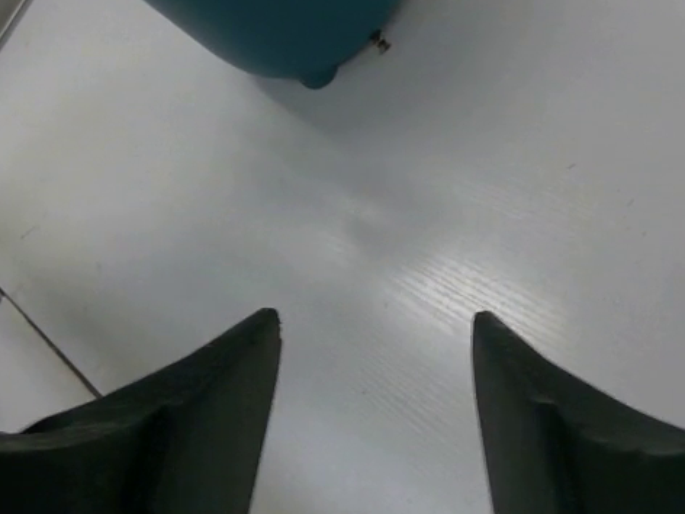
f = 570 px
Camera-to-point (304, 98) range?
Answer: 0.505 m
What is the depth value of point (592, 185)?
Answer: 0.361 m
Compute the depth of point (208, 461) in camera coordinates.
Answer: 0.097 m
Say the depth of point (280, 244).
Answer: 0.471 m
